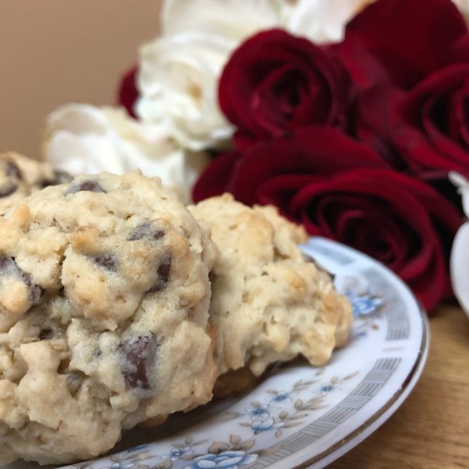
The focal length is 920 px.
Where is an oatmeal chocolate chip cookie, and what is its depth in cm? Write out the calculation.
Location: (267, 291)
Edges: (223, 196), (312, 364)
Apparent span = √((312 − 223)² + (364 − 196)²) = 190 px
True span ≈ 4.7 cm
Depth = focal length × true span / apparent span = 920 × 4.7 / 190 = 22.8 cm
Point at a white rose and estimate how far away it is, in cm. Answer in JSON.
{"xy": [200, 56], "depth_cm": 35.9}
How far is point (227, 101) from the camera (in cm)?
32.3
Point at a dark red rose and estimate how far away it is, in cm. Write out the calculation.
Location: (345, 200)
Edges: (228, 154), (447, 247)
Apparent span = √((447 − 228)² + (247 − 154)²) = 238 px
True span ≈ 7.5 cm
Depth = focal length × true span / apparent span = 920 × 7.5 / 238 = 29.0 cm
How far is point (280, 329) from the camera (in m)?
0.219
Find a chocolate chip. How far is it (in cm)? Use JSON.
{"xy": [18, 273], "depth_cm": 19.6}
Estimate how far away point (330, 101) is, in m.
0.311
